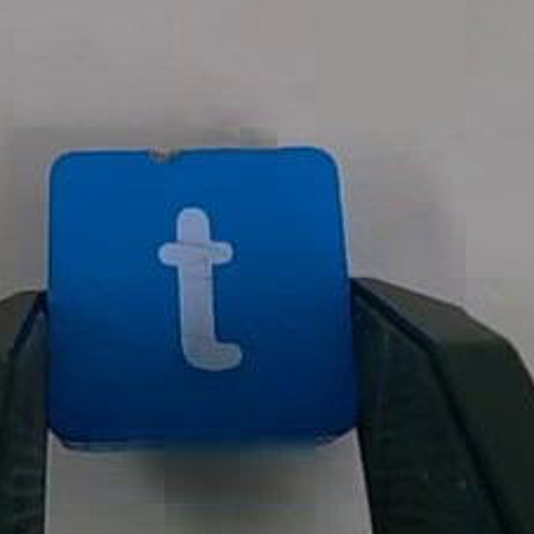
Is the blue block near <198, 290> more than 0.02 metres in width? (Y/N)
Y.
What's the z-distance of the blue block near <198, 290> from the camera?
~0.098 metres.
